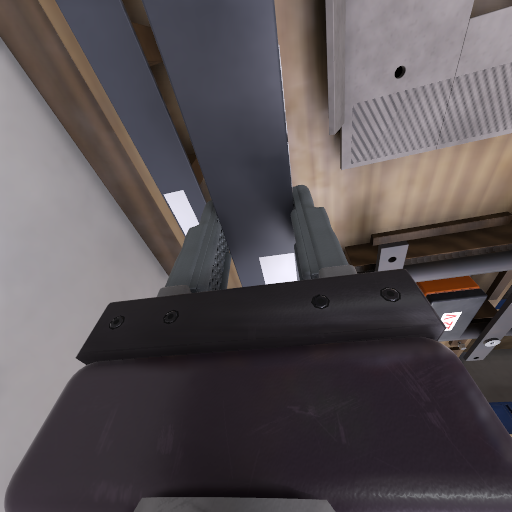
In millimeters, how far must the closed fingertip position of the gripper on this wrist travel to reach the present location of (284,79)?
171

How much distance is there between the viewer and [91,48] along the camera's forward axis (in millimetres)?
168

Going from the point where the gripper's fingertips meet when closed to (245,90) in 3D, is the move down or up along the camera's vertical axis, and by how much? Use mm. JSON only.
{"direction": "up", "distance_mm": 37}

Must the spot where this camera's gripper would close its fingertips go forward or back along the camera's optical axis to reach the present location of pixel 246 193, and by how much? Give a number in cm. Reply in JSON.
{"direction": "back", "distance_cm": 3.1}

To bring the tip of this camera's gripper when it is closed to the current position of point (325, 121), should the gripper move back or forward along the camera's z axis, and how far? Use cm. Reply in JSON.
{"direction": "forward", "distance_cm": 10.2}

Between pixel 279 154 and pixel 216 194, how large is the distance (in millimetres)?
38

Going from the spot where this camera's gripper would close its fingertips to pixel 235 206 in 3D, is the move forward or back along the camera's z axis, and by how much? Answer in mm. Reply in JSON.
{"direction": "back", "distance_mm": 26}

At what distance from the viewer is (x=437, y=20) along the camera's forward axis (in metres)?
0.18

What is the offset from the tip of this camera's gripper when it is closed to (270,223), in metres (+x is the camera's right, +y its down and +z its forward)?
(0.006, 0.010, -0.019)

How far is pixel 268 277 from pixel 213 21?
0.13 metres

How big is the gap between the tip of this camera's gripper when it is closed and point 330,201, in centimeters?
19.9

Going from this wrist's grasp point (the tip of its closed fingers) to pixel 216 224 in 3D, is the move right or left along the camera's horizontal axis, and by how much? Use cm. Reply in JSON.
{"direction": "left", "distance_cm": 2.3}

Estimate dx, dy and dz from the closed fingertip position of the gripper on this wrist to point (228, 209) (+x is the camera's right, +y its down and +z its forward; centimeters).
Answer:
(-1.7, 0.3, -2.4)

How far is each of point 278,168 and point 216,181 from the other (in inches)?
1.26

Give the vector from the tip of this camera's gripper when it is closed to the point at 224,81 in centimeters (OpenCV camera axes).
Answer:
(-1.4, -3.9, -6.2)

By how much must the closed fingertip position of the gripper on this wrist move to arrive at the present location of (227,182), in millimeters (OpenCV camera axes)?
(-17, -8, -35)

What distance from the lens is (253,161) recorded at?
0.11m

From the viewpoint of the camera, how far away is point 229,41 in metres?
0.08

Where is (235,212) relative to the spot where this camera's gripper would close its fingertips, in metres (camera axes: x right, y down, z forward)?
(-0.013, 0.005, -0.023)

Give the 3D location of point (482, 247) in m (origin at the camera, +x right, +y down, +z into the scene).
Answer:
(0.303, -0.011, 0.303)
